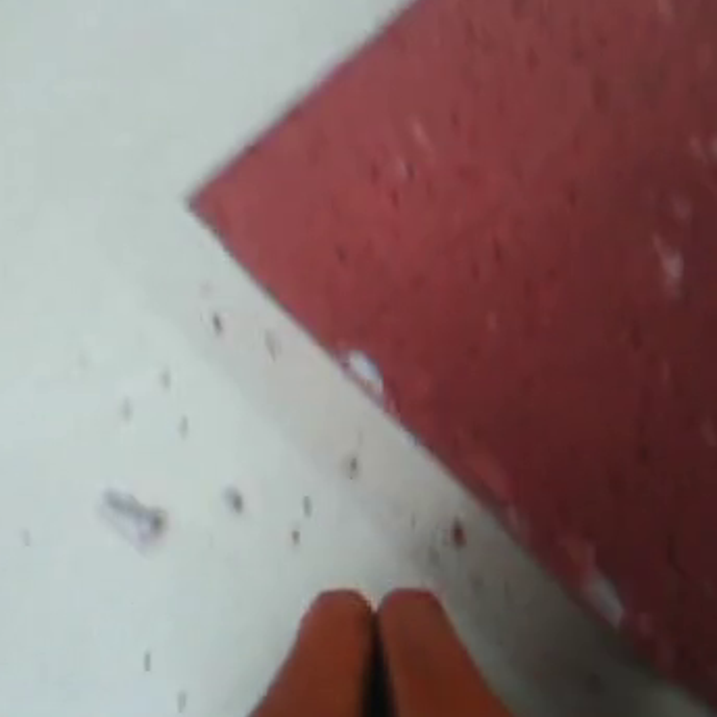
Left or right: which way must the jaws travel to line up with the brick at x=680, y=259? Right.
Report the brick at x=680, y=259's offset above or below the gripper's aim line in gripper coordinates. Up 3.7 cm.
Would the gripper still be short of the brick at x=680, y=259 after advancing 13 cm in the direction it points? Nope.
